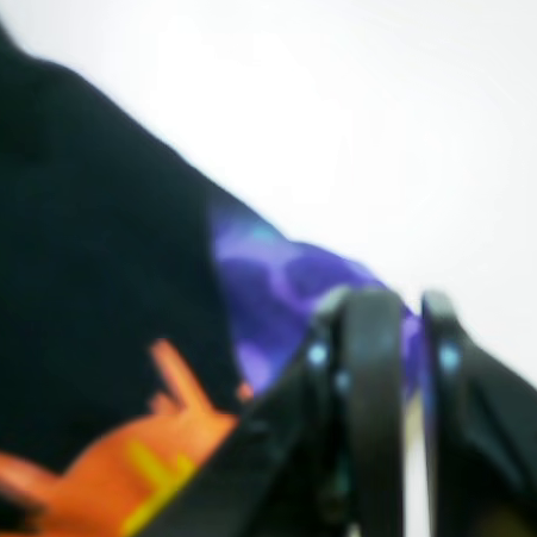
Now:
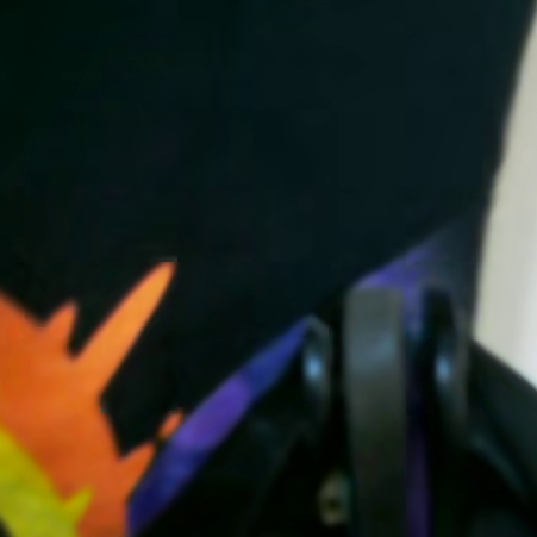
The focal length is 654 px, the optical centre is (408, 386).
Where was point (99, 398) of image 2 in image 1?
out of view
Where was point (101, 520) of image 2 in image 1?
out of view
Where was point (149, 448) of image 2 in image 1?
out of view
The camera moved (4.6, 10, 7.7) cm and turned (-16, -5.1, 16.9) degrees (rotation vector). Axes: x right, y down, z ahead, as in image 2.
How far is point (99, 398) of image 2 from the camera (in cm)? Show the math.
Same point in image 1: out of view, so can't triangulate
Estimated depth ≈ 13.9 cm
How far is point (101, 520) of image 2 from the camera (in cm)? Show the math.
Same point in image 1: out of view, so can't triangulate
Estimated depth ≈ 13.9 cm
